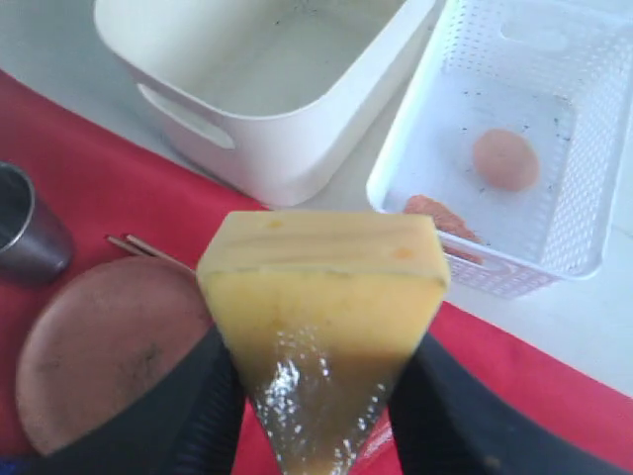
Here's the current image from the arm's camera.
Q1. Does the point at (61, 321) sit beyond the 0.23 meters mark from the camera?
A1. Yep

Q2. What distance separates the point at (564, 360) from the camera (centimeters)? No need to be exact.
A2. The point at (564, 360) sits about 35 centimeters away.

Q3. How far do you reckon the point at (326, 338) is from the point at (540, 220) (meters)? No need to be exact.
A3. Around 0.35 meters.

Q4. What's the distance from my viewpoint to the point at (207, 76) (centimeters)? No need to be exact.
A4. Looks like 46 centimeters.

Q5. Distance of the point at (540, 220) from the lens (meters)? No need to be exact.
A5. Its depth is about 0.39 meters.

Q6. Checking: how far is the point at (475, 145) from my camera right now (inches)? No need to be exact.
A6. Around 17 inches.

